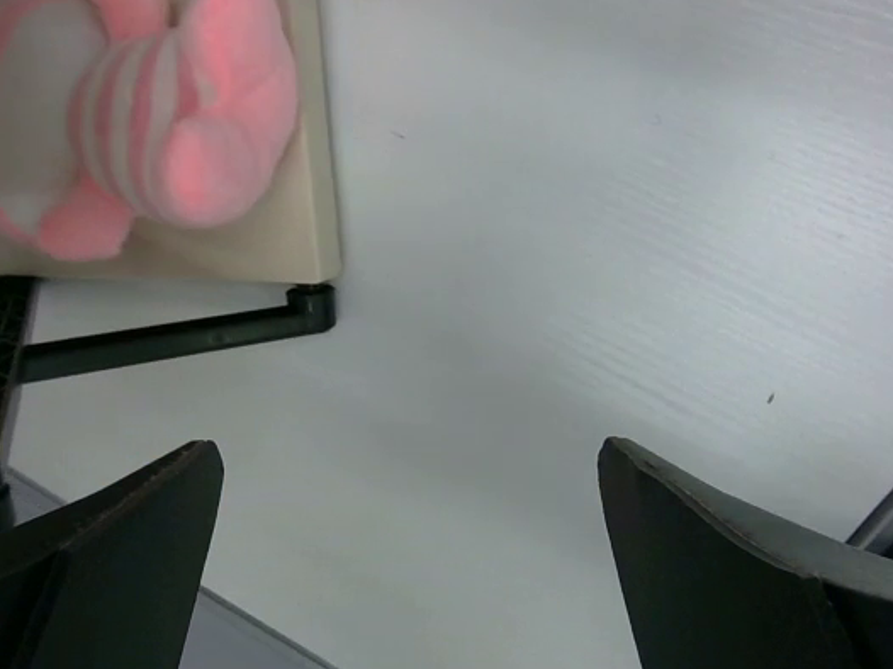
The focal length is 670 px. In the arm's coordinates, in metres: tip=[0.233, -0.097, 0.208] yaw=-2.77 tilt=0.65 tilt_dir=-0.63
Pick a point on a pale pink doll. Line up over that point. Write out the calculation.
Pale pink doll: at (123, 116)
Going straight down, the gripper lands at: (565, 287)
Gap right in the image ≈ -0.159 m
Gap up in the image ≈ 0.078 m
Image right, in the arm's axes = (cos(yaw), sin(yaw)) = (cos(-2.77), sin(-2.77)) = (-0.932, -0.363)
Image up, in the arm's axes = (-sin(yaw), cos(yaw)) = (0.363, -0.932)
Move = gap right × image right + gap up × image up = -0.159 × (-0.932, -0.363) + 0.078 × (0.363, -0.932) = (0.177, -0.015) m
New position = tip + move = (0.233, -0.097) + (0.177, -0.015) = (0.410, -0.112) m
Distance to move = √(0.177² + (-0.015)²) = 0.178 m
Lined up before the move (within 0.02 m)? 0.178 ≥ 0.02, so no
